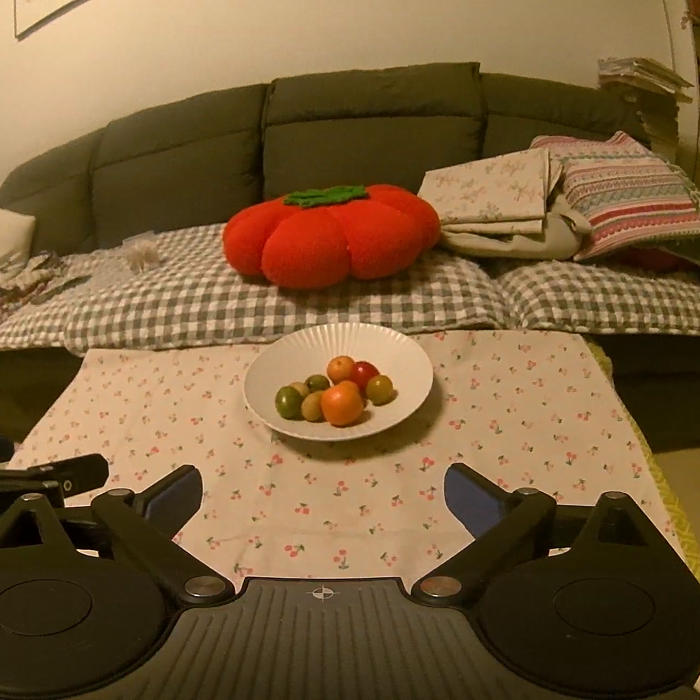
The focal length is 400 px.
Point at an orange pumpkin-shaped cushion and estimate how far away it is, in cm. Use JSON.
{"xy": [310, 239], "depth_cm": 53.5}
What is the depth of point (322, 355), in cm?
51.0
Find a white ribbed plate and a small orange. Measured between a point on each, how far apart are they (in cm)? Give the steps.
White ribbed plate: pixel (303, 353), depth ~ 50.8 cm
Small orange: pixel (343, 404), depth ~ 38.7 cm
Offset across the image ~ 7.1 cm
Depth offset = 50.8 - 38.7 = 12.1 cm
Straight-line distance = sqrt(offset across the image**2 + depth offset**2) = sqrt(7.1**2 + 12.1**2) = 14.0 cm
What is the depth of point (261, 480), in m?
0.382
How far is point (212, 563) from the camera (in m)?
0.307
